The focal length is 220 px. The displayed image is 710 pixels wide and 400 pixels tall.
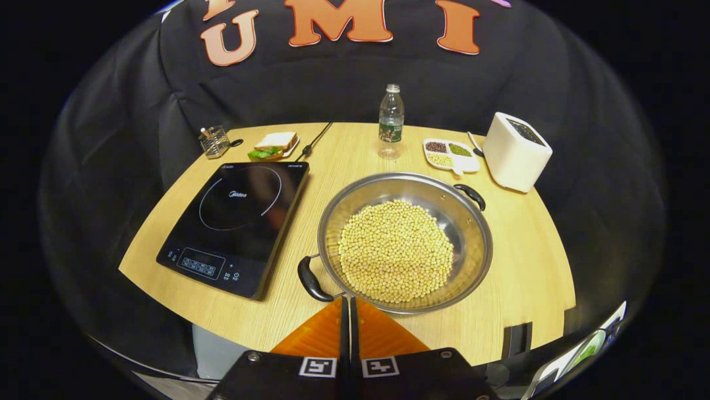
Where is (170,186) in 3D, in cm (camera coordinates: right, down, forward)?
(-87.2, -8.8, 71.6)

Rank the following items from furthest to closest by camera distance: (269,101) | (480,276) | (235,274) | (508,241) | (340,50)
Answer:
(269,101) > (340,50) > (508,241) > (235,274) > (480,276)

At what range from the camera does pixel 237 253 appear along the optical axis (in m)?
0.297

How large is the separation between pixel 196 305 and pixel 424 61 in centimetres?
98.3

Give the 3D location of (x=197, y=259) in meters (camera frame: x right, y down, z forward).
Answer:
(-0.275, 0.114, 0.281)

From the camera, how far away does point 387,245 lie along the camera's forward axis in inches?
13.74

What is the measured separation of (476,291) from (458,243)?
10.3 centimetres

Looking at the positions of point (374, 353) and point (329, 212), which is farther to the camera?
point (329, 212)

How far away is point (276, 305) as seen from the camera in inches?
11.10

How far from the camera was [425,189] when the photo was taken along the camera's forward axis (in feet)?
1.264

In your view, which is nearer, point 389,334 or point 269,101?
point 389,334

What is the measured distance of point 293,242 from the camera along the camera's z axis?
1.219 ft

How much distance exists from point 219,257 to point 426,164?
530mm

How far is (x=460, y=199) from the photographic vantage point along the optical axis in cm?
33.8

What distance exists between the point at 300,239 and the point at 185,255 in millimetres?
230

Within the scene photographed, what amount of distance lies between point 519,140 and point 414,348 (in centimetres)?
51.1

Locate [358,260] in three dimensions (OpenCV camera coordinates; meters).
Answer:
(0.006, 0.109, 0.326)

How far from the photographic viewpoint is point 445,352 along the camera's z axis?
0.198 ft

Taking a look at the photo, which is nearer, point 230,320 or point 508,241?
point 230,320

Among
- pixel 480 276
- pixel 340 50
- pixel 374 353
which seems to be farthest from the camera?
pixel 340 50

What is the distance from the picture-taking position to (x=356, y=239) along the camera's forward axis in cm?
35.3

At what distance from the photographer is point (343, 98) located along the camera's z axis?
2.306 ft

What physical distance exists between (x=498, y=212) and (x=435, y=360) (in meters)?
0.453
